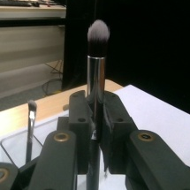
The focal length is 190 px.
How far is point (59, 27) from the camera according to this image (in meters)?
1.738

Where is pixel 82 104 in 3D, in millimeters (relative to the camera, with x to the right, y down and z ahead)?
(-6, 4, 89)

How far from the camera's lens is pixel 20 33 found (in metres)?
1.458

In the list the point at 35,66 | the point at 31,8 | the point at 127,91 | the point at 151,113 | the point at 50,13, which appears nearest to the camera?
the point at 151,113

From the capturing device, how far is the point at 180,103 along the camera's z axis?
3.647 ft

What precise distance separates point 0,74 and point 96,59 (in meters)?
1.917

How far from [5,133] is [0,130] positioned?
15 millimetres

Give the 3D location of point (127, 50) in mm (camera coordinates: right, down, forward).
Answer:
(208, -287, 1272)

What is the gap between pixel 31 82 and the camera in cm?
191.1

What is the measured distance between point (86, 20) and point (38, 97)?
0.834 metres

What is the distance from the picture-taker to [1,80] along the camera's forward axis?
172.4cm

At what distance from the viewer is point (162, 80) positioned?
1154mm

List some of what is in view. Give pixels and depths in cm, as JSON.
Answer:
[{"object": "makeup brush", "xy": [96, 71], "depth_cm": 8.5}]

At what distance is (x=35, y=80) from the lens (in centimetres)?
195.6

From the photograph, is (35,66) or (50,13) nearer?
(50,13)

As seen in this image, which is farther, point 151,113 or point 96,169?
point 151,113

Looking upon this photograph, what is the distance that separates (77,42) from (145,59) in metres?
0.512

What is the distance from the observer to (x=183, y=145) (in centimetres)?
44.2
